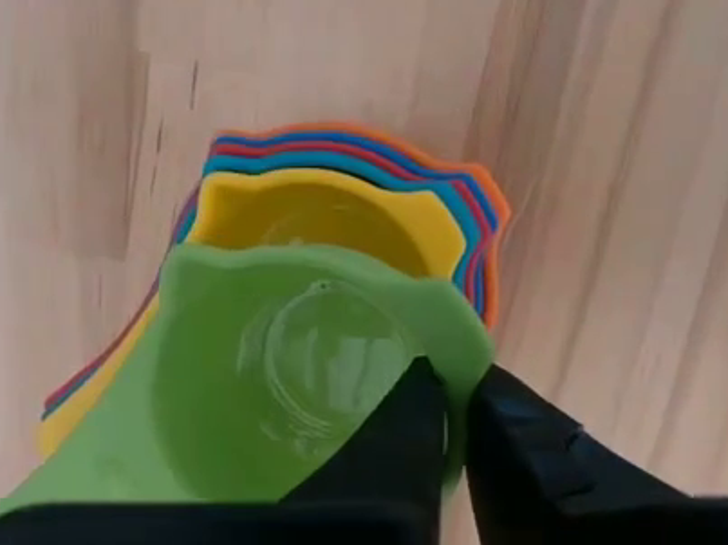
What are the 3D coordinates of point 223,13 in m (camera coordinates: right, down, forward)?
(-0.044, -0.082, 0.190)

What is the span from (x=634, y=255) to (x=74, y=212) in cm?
19.4

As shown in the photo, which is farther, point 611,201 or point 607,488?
point 611,201

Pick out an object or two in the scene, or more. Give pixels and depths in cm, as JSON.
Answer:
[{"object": "yellow cup", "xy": [317, 219], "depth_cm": 13.9}]

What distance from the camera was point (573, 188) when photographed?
0.608 ft

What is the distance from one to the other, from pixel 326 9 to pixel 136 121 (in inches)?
2.93

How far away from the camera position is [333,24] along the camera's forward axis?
0.609 ft

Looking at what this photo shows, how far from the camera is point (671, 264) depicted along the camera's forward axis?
0.609ft

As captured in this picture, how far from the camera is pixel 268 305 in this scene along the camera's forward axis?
4.95 inches

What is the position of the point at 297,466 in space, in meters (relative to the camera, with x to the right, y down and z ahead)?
(-0.014, 0.042, 0.128)

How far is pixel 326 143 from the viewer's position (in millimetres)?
134

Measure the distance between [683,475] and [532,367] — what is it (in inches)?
2.71

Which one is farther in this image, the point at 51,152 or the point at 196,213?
the point at 51,152

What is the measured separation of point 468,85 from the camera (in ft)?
0.601

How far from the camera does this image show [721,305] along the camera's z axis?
0.186 metres

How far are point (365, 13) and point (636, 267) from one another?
0.119 m

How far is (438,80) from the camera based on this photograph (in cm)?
18.4

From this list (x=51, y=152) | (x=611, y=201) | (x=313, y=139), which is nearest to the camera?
(x=313, y=139)
